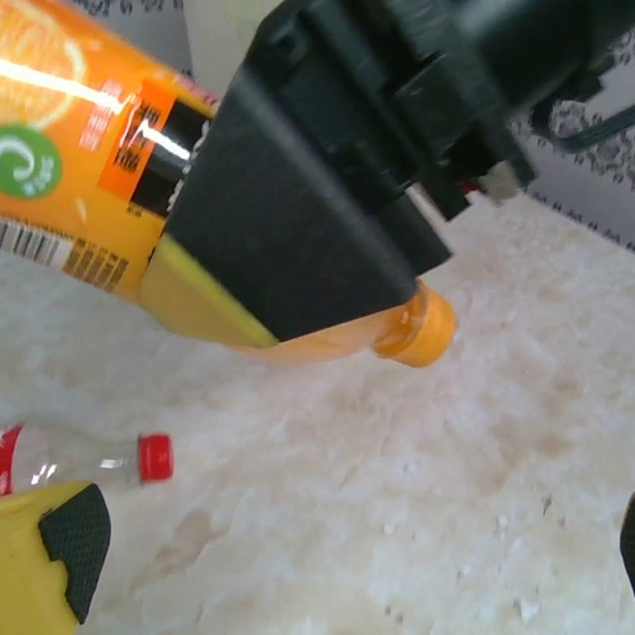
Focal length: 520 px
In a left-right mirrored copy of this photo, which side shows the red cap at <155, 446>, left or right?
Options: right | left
right
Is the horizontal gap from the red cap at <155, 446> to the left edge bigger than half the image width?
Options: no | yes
no
